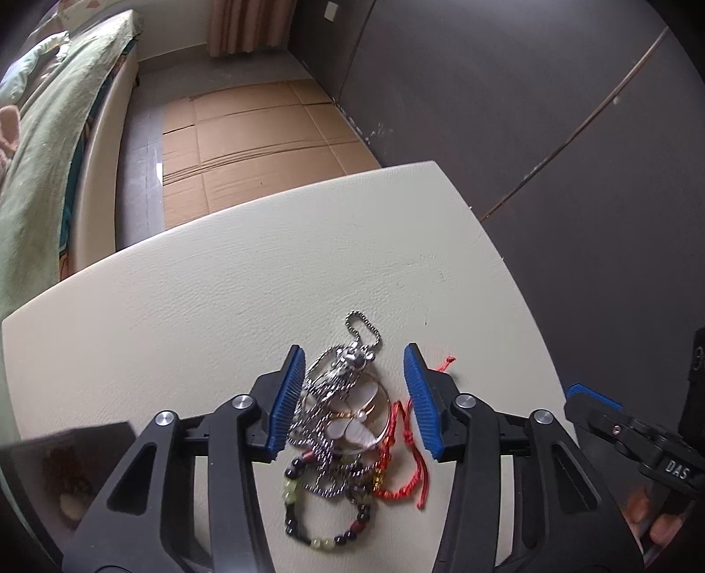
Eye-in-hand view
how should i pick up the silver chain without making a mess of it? lift it slowly and gently work it free from the other jewelry so it doesn't knot or snap.
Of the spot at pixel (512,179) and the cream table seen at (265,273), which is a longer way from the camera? the spot at pixel (512,179)
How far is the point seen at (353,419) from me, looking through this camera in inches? approximately 5.5 inches
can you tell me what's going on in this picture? a gripper with blue-padded jaws is over a pale table holding a pile of jewelry, including silver chains, a beaded bracelet and a red cord, with a bed and some flattened cardboard on the floor behind it.
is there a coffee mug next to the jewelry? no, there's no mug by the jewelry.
